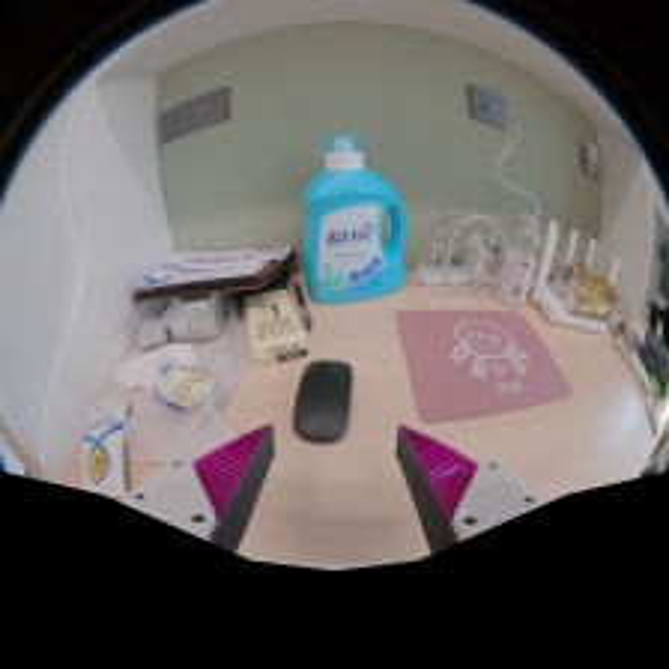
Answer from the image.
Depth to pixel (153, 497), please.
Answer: ~6.1 cm
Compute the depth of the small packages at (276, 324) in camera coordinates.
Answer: ~35.6 cm
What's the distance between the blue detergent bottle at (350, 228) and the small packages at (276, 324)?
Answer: ~17.7 cm
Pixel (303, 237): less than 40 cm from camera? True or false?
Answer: False
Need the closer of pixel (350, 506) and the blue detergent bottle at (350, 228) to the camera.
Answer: Pixel (350, 506)
